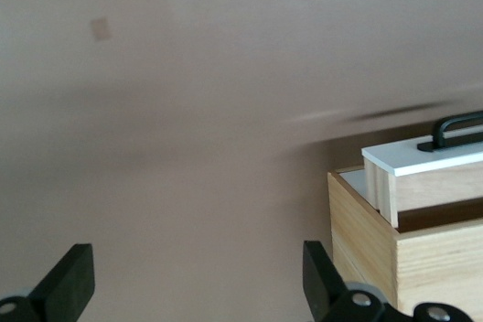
(1) Tool frame: the handle located at (440, 143)'s up/down offset from the tool axis, in inches? Answer in a sentence.
Solution: The vertical component of the handle located at (440, 143)'s offset from the gripper axis, in the wrist image, is 0.3 inches up.
(2) how far do the fingers have to go forward to get to the handle located at (440, 143)
Report lengths in inches. Answer in a sentence.
Solution: The along-axis distance from the fingertips to the handle located at (440, 143) works out to 9.9 inches.
(3) Left or right of the claw is the handle located at (440, 143)? Answer in a sentence.
Solution: To reach the handle located at (440, 143), the hand has to go right.
